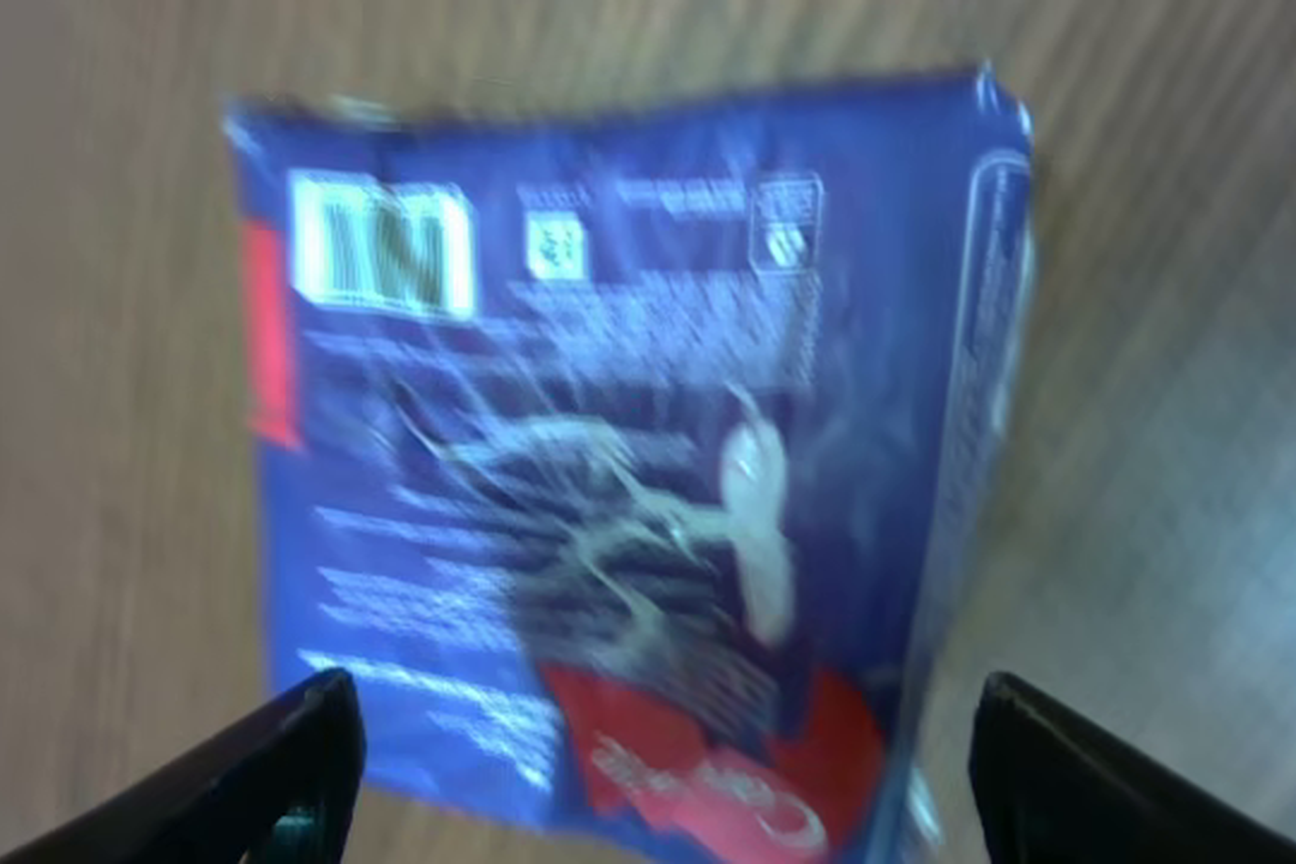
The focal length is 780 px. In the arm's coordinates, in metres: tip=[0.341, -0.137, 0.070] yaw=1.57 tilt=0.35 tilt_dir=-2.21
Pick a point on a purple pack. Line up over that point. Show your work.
Purple pack: at (634, 327)
Going straight down, the gripper lands at: (768, 512)
Offset right in the image ≈ -0.011 m
Offset up in the image ≈ 0.045 m
Image right, in the arm's axes = (cos(yaw), sin(yaw)) = (cos(1.57), sin(1.57)) = (0.001, 1.000)
Image up, in the arm's axes = (-sin(yaw), cos(yaw)) = (-1.000, 0.001)
Move = offset right × image right + offset up × image up = -0.011 × (0.001, 1.000) + 0.045 × (-1.000, 0.001) = (-0.045, -0.011) m
Goal = tip + move = (0.341, -0.137) + (-0.045, -0.011) = (0.296, -0.148) m
Distance to move = √((-0.045)² + (-0.011)²) = 0.046 m
Lined up before the move (within 0.02 m)? 0.046 ≥ 0.02, so no
